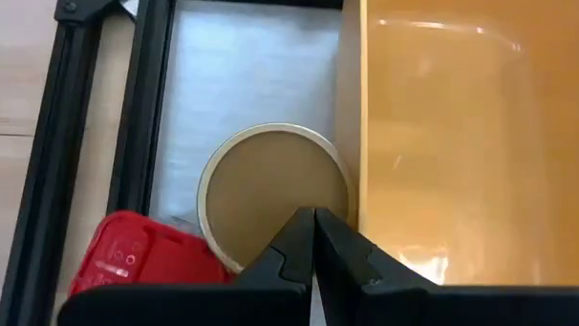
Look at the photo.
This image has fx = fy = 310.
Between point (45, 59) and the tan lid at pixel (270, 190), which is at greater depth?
Point (45, 59)
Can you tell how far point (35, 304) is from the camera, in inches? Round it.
7 inches
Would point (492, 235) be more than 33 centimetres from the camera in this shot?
No
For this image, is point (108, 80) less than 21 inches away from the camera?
Yes
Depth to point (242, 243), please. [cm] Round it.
11 centimetres
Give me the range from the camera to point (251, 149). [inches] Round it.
4 inches
